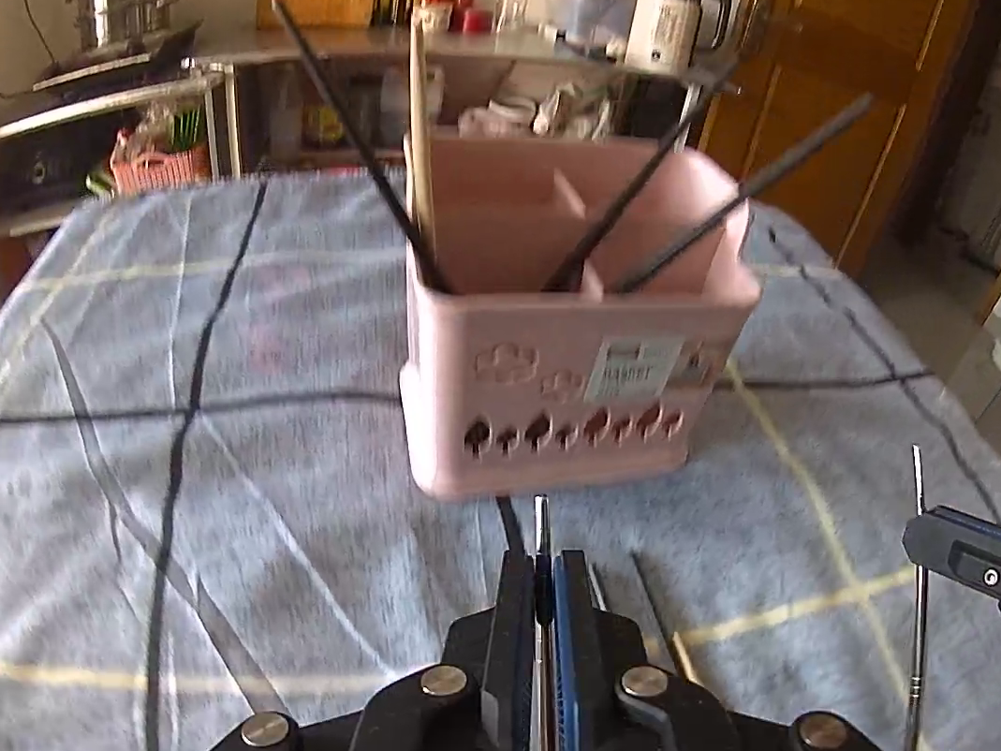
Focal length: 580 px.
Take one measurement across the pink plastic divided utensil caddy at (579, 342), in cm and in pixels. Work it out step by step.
Physical span ~ 17.0 cm
Edge pixels: (578, 484), (582, 141)
Span in the image = sqrt((582 - 578)**2 + (484 - 141)**2) = 343 px
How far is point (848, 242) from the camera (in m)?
1.69
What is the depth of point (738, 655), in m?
0.23
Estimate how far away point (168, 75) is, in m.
0.82
